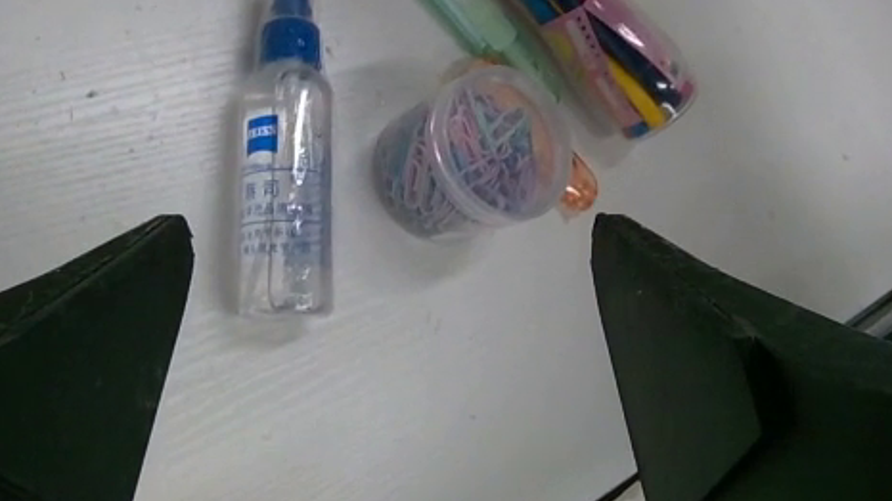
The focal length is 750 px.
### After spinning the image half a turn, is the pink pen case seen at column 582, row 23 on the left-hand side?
yes

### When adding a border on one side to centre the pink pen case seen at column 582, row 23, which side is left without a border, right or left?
left

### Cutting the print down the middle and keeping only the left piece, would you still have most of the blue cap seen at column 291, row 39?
yes

